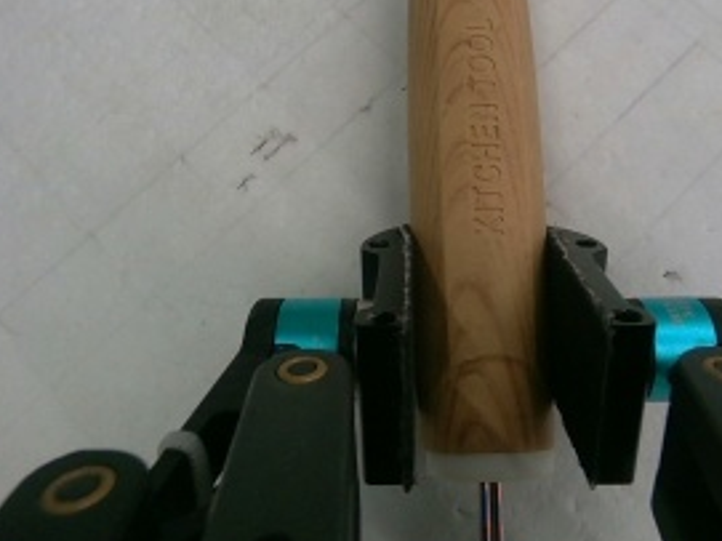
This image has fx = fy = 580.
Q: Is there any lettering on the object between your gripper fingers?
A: Yes, the words "KITCHEN TOOL" are on it.
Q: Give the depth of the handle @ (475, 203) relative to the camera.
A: 0.081 meters
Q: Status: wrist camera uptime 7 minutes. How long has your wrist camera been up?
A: 7 minutes.
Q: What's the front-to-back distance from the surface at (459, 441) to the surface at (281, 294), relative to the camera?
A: 0.038 meters
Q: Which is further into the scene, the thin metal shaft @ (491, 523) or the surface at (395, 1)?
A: the surface at (395, 1)
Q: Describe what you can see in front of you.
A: A wooden handle marked "KITCHEN TOOL" sits between my two black gripper fingers, with a pale end cap and a thin metal shaft extending from it. My gripper has dark linkages with teal and brass-colored parts. The surface behind it is a pale, whitish color with faint lines and a few dark scuffs.
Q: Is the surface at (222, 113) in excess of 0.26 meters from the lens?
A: no
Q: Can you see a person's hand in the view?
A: No, there is no person's hand in view.
